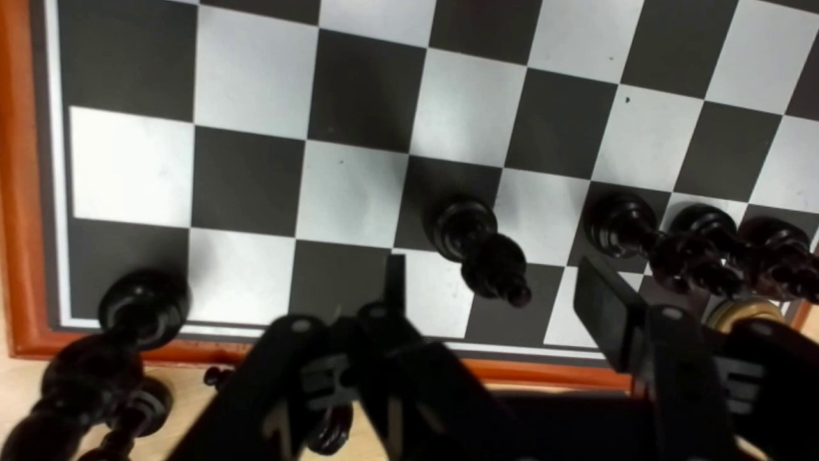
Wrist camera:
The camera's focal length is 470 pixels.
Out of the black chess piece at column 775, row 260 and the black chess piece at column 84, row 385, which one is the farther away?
The black chess piece at column 775, row 260.
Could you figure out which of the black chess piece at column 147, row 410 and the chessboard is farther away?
The black chess piece.
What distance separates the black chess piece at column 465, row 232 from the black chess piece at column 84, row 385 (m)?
0.127 m.
